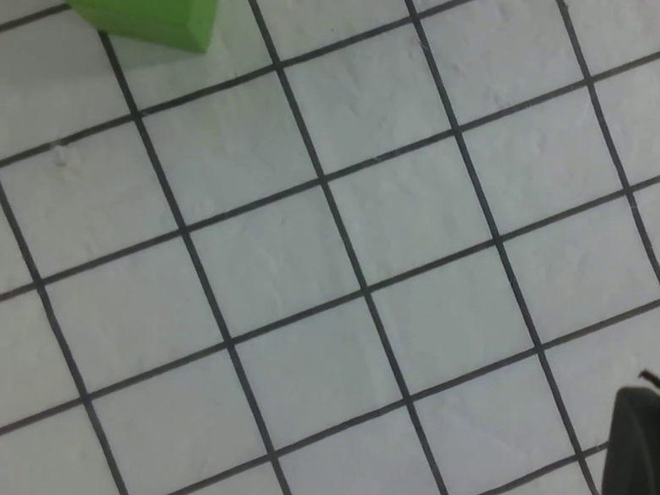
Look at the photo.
Query: Along the viewing direction, how far away is pixel (521, 180)? I need it in cm. Number only.
Result: 25.5
Query: What's the distance from my viewpoint to pixel (211, 390)? I need it in cm. Number only.
Result: 24.9
Query: Give me the depth of pixel (192, 35). I need it in cm. Number only.
Result: 22.9
